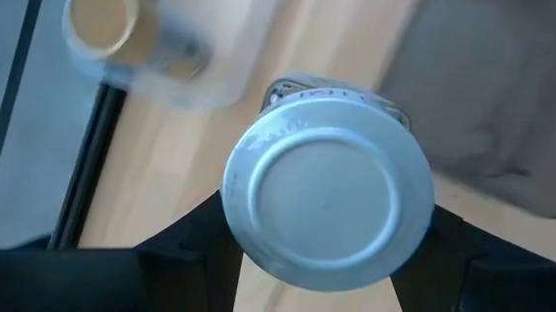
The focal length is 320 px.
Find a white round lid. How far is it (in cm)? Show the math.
Position in the image: (327, 191)
Edges: (256, 121), (399, 264)
Apparent span = sqrt((399 - 256)^2 + (264 - 121)^2) = 202 px
Actual span: about 4.6 cm
Depth = focal length * actual span / apparent span = 320 * 4.6 / 202 = 7.3 cm
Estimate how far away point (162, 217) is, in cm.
33.4
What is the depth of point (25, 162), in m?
1.458
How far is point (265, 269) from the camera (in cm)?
7.8
